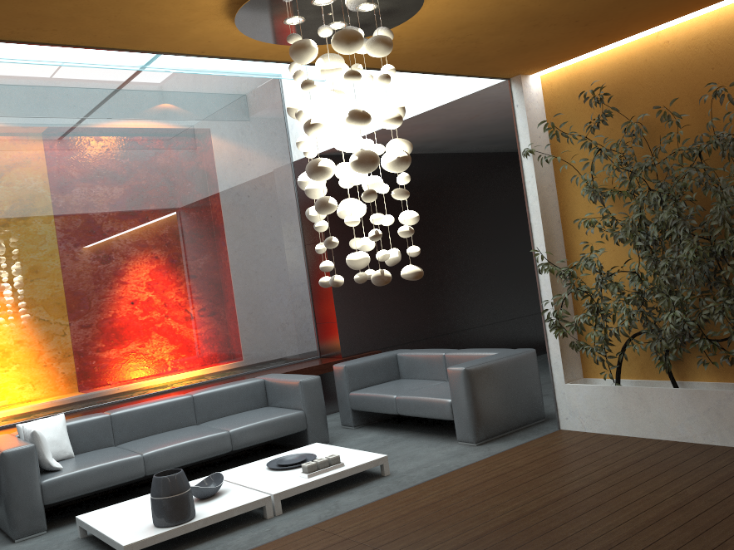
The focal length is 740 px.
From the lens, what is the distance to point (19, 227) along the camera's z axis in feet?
23.4

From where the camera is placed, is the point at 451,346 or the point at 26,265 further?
the point at 451,346

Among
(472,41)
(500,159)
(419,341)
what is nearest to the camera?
(472,41)

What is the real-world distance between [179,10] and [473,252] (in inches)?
268

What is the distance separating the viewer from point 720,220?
468cm

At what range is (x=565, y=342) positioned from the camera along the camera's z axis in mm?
6132

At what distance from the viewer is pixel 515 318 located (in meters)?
10.5

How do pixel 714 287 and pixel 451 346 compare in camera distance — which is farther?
pixel 451 346

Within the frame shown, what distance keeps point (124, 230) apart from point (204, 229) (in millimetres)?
893

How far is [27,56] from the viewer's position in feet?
21.1

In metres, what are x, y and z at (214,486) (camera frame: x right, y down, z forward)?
(-1.09, 1.51, 5.31)

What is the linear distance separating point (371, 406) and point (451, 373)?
1243mm

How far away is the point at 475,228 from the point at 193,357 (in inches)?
168

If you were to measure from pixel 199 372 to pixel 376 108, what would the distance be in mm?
3420

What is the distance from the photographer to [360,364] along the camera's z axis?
757cm

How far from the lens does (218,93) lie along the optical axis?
8.50 meters

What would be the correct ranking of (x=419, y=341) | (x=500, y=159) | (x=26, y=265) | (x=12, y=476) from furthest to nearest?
1. (x=500, y=159)
2. (x=419, y=341)
3. (x=26, y=265)
4. (x=12, y=476)

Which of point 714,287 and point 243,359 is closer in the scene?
point 714,287

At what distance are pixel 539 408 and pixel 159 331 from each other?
13.1ft

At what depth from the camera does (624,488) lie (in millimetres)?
4487

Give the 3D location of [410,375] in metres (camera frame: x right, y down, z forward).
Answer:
(0.45, 1.06, 7.70)

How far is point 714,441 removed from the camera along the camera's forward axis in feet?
16.7

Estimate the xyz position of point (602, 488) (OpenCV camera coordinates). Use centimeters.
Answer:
(147, 133, 456)
